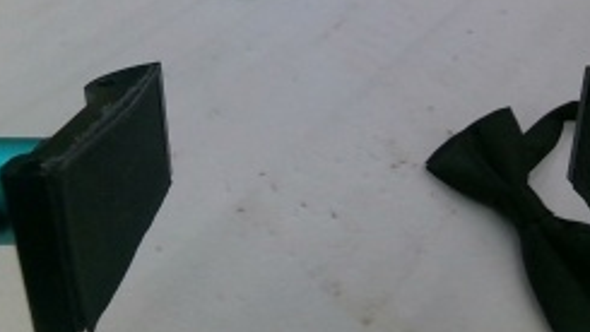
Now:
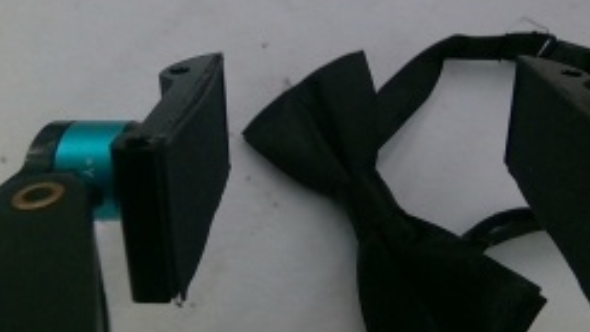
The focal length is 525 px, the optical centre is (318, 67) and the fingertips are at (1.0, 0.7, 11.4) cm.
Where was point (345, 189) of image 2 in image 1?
[508, 197]
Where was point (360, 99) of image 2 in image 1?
[511, 139]
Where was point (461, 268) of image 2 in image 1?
out of view
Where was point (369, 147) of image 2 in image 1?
[522, 170]
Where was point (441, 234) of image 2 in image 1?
[584, 226]
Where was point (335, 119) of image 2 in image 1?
[494, 152]
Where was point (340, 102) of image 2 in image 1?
[496, 141]
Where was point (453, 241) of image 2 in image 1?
out of view
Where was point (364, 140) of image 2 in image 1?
[518, 165]
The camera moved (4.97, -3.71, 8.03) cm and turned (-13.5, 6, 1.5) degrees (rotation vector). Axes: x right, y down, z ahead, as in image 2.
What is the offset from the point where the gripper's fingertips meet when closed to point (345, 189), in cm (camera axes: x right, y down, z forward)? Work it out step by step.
Same point in image 1: (508, 197)
Lens distortion: small
Corrected for the turn = (508, 197) rotated by (13.5, -6, -1.5) degrees = (445, 65)
Disparity in y = 65 - 189 = -124 px
Pixels from centre = 65 - 67 = -2 px
Depth = (focal length * move down - pixels from centre * move ahead) / disparity = (525 * (-3.71) - (-2) * 8.03) / (-124) = (-1947.75 - (-16.06)) / (-124) = -1931.69 / (-124) = 15.6 cm
Right of the camera = (x - centre x) * depth / focal length = (345 - 318) * 15.6 / 525 = 0.8 cm
Down from the camera = (y - centre y) * depth / focal length = (189 - 67) * 15.6 / 525 = 3.6 cm
Offset = (right, down, depth) - fingertips = (0.8, 3.6, 15.6) - (1.0, 0.7, 11.4) = (-0.2, 2.9, 4.2) cm
Between the fingers? no
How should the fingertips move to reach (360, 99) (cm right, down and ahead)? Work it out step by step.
Same point in image 1: (511, 139)
Lens distortion: small
Corrected for the turn = (511, 139) rotated by (13.5, -6, -1.5) degrees = (450, 10)
Disparity in x = 450 - 360 = 90 px
Pixels from centre = 450 - 318 = 132 px
Depth = (focal length * move right - pixels from centre * move ahead) / disparity = (525 * 4.97 - 132 * 8.03) / 90 = (2609.25 - 1059.96) / 90 = 1549.29 / 90 = 17.2 cm
Right of the camera = (x - centre x) * depth / focal length = (360 - 318) * 17.2 / 525 = 1.4 cm
Down from the camera = (y - centre y) * depth / focal length = (99 - 67) * 17.2 / 525 = 1.0 cm
Offset = (right, down, depth) - fingertips = (1.4, 1.0, 17.2) - (1.0, 0.7, 11.4) = (0.4, 0.3, 5.8) cm
Between the fingers? no
